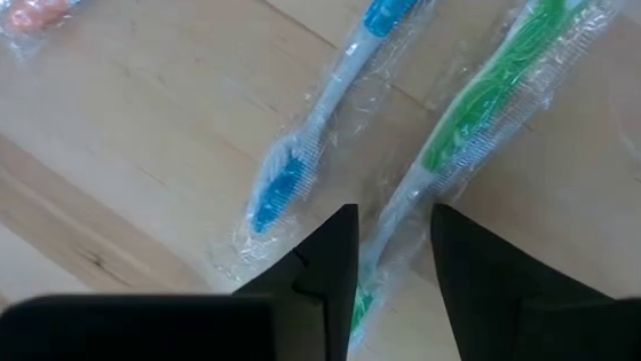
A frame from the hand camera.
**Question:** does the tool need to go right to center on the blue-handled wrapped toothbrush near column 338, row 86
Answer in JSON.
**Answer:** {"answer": false}

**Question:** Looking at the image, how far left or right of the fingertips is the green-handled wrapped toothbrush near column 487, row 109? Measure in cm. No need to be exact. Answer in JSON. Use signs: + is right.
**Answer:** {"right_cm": 2}

